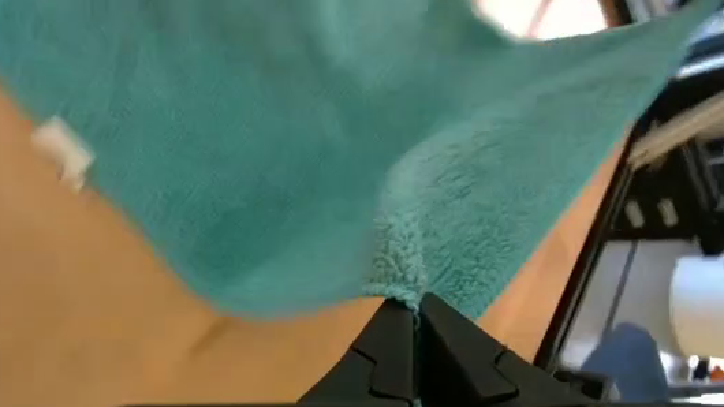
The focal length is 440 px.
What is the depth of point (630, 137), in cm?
53.0
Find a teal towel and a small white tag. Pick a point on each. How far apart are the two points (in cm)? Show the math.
Teal towel: pixel (351, 148), depth ≈ 25.6 cm
Small white tag: pixel (56, 141), depth ≈ 16.7 cm
Difference in the image plane ≈ 11.1 cm
Depth difference = 25.6 - 16.7 = 8.9 cm
Distance = √(difference in the image plane² + depth difference²) = √(11.1² + 8.9²) = 14.2 cm
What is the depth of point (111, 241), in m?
0.178
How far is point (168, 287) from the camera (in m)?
0.191
